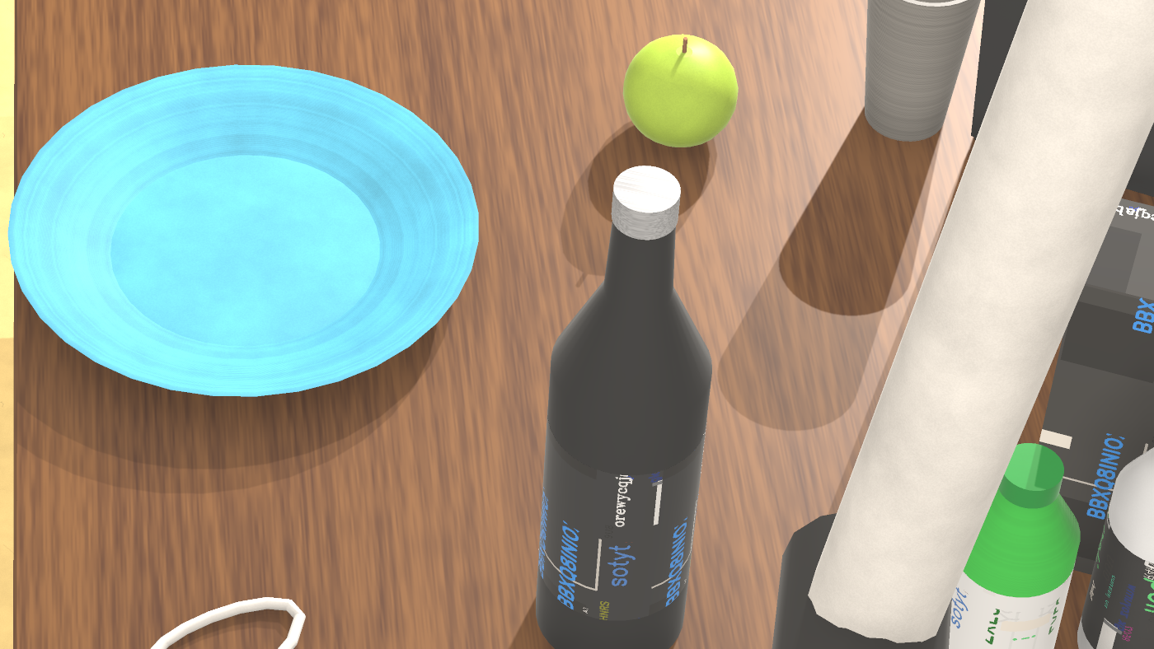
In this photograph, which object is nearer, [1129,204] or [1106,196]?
[1106,196]

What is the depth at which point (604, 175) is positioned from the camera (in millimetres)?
1929

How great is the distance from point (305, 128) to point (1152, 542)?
22.77 inches

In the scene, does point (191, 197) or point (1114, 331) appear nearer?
point (1114, 331)

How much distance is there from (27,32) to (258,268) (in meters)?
0.243

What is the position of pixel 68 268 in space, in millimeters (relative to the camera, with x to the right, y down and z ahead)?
(-279, -31, 1842)

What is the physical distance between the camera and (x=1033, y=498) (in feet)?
5.192

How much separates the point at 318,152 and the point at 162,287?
0.440 feet

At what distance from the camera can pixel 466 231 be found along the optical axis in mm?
1861

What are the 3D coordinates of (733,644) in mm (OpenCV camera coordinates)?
(79, 162, 1700)

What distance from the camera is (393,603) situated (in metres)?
1.707

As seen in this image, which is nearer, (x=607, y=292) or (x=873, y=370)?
(x=607, y=292)

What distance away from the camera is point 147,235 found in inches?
73.74

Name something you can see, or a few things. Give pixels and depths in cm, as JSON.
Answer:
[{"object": "bottle", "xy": [1019, 560], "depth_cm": 159.9}]

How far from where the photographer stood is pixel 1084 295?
160.4cm

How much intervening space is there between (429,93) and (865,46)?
0.266 metres

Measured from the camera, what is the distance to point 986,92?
6.272 ft

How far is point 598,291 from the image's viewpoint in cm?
154.3
